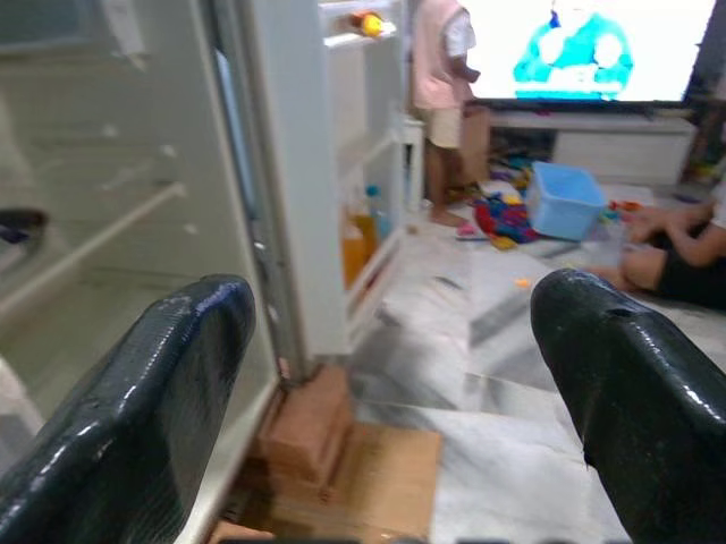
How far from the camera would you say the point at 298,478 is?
0.861 m

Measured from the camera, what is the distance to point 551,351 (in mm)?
93

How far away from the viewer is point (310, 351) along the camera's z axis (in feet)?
2.857

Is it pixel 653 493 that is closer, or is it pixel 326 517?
pixel 653 493

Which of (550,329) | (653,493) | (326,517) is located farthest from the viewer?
(326,517)

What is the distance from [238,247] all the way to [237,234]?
0.026 metres

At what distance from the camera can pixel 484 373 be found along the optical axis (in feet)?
3.895

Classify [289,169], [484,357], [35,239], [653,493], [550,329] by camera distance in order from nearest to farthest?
1. [653,493]
2. [550,329]
3. [35,239]
4. [289,169]
5. [484,357]

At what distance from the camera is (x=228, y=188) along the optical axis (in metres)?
0.629

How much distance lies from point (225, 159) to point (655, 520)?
2.003 ft

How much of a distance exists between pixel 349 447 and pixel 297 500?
0.157 metres

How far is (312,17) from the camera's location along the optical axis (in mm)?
563

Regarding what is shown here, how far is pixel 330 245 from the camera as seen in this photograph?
2.461 ft

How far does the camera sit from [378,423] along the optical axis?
3.480 feet

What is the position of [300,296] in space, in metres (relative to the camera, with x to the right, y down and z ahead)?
(-0.118, 0.042, 0.799)

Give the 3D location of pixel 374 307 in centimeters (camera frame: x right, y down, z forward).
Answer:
(1.3, 7.5, 97.4)

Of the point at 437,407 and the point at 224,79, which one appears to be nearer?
the point at 224,79

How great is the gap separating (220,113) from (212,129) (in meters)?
0.024

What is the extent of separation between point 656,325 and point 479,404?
1.098 meters

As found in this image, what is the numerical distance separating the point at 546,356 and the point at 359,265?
83.4 centimetres

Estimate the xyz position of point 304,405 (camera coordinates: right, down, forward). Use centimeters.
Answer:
(-12.1, 25.3, 87.6)

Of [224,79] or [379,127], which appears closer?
[224,79]

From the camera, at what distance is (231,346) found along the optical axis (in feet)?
0.281
